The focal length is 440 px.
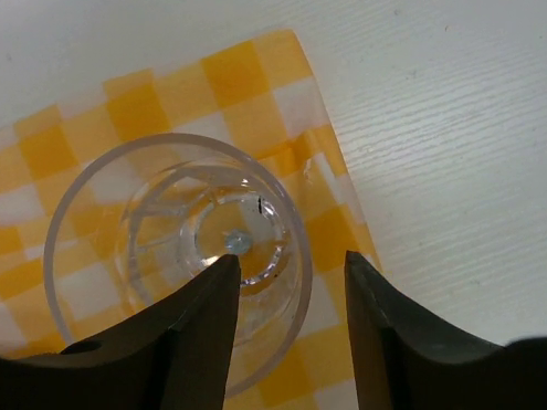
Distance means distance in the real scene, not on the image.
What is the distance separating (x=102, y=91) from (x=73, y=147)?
0.103 feet

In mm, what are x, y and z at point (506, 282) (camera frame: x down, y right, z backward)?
(38, 114, -205)

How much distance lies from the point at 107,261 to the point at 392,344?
0.181m

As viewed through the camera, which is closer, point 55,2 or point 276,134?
point 276,134

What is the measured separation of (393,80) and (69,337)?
20.5 cm

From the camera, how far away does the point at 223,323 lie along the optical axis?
11.8cm

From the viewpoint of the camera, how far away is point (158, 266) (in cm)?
21.4

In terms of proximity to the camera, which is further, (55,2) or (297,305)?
(55,2)

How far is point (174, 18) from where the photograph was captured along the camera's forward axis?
22.0cm

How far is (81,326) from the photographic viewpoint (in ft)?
0.748

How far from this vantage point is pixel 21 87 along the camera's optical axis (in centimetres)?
23.5

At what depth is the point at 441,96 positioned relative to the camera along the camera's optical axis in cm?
20.5

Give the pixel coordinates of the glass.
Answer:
(177,255)

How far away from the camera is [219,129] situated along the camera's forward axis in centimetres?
21.0

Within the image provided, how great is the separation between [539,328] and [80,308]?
0.229 meters

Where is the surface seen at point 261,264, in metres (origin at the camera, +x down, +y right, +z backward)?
(0.028, -0.005, -0.203)

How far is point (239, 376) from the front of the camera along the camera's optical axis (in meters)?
0.204
